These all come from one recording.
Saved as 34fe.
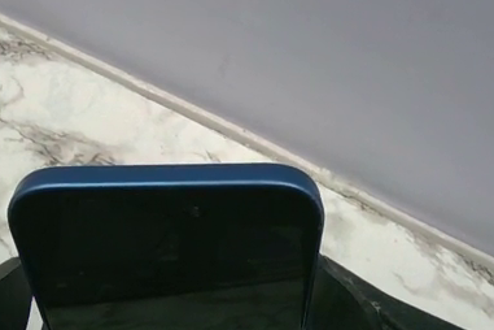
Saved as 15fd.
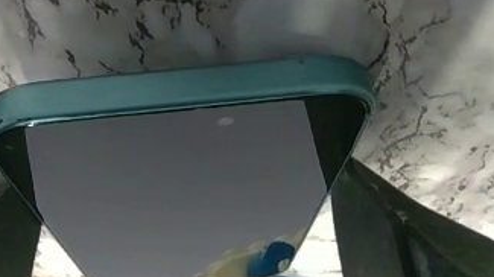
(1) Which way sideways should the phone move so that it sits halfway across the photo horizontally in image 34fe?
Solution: right
